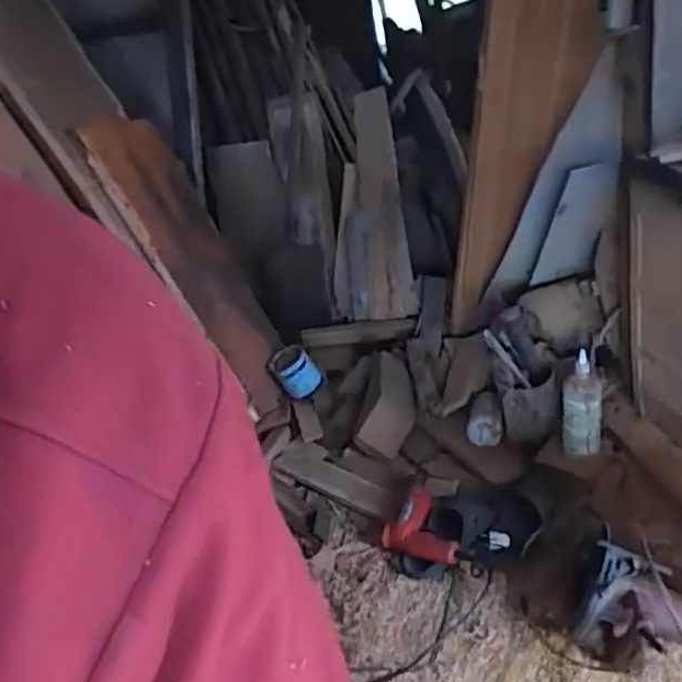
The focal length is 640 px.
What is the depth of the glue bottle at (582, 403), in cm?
149.6
